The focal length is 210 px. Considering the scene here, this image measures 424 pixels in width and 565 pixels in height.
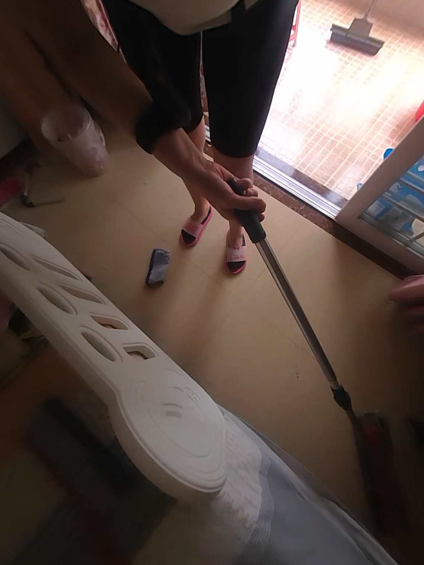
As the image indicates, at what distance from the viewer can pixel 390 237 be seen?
1.04m

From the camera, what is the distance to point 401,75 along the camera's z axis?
1480 millimetres

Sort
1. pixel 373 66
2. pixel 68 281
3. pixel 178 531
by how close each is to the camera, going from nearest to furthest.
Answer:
pixel 178 531, pixel 68 281, pixel 373 66

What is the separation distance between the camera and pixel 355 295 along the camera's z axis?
1038 millimetres

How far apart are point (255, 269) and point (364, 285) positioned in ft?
1.78

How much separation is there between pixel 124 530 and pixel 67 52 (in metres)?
0.79

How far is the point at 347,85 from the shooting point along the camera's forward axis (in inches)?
59.89

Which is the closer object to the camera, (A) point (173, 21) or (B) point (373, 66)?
(A) point (173, 21)

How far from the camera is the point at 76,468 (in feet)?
1.36

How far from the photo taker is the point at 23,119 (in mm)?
1298

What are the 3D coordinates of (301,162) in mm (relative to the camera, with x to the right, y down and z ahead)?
(558, -740, 1306)

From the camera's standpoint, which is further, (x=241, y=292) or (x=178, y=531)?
(x=241, y=292)

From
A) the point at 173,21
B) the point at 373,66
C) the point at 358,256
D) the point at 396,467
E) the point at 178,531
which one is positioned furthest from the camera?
the point at 373,66

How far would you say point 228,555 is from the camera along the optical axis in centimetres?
38.1

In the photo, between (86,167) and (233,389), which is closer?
(233,389)

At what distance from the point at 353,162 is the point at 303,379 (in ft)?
4.22

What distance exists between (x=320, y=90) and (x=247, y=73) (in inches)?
66.14

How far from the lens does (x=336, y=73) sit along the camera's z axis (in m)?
1.51

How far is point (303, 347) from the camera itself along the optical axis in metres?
0.99

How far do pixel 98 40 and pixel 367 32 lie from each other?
6.990ft

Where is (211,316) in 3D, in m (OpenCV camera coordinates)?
(0.004, 0.169, 1.064)

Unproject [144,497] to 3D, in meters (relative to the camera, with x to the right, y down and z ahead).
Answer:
(-0.130, 0.423, 0.425)

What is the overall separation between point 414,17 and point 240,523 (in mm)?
2743
